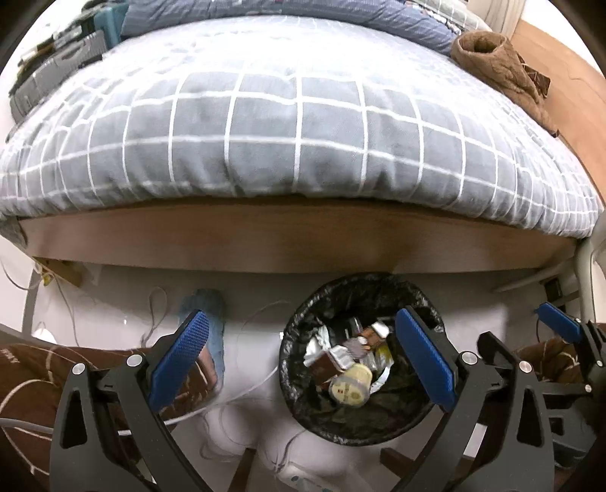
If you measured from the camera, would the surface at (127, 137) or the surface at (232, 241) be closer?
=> the surface at (127, 137)
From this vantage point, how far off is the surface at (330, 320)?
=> 49.0 cm
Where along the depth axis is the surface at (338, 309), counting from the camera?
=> 44.3 cm
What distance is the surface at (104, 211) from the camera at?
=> 19.7 cm
